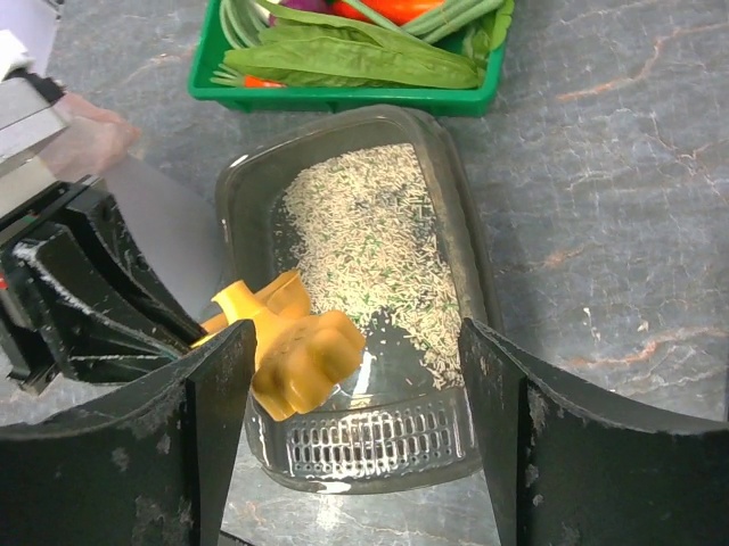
Vertical direction of the yellow litter scoop @ (308, 352) from the litter box @ (395, 437) in the frame: up
toward the yellow litter scoop @ (308, 352), the camera-relative depth direction for the litter box @ (395, 437): closer
In the image, the sideways direction toward the litter box @ (395, 437) for the gripper is right.
The sideways direction that takes the gripper away from the yellow litter scoop @ (308, 352) is right.
